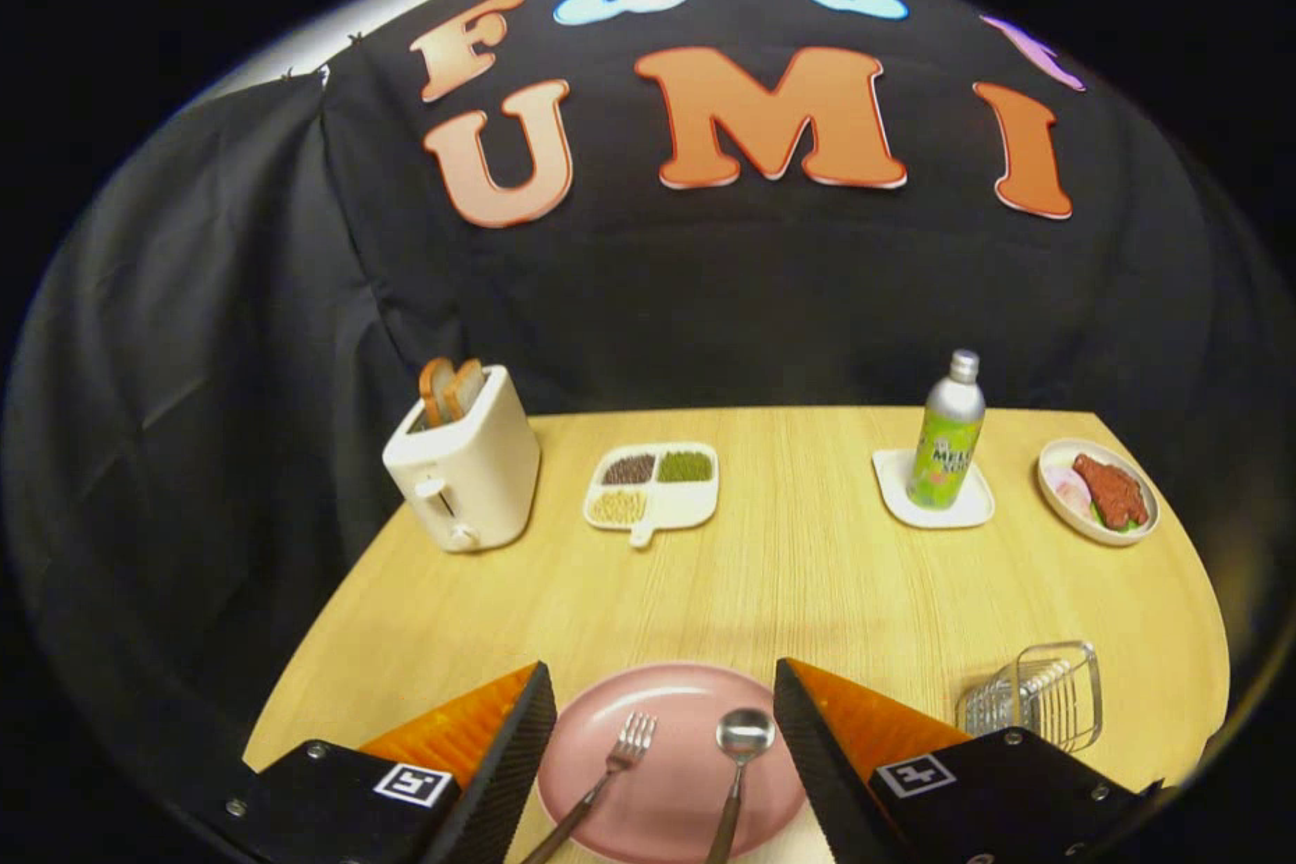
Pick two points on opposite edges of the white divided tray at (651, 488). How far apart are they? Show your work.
Physical span ≈ 16.3 cm
Edge pixels: (587, 494), (718, 494)
Span in the image = 718 − 587 = 131 px
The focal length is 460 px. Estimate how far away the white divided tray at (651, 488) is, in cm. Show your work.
Distance = focal length × physical span ÷ span in the image = 460 × 16.3 ÷ 131 = 57.2 cm
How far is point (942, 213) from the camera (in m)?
0.447
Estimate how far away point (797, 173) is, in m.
0.471
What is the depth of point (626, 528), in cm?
52.3
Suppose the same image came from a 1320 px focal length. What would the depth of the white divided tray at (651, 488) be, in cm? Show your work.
Distance = focal length × physical span ÷ span in the image = 1320 × 16.3 ÷ 131 = 164.2 cm
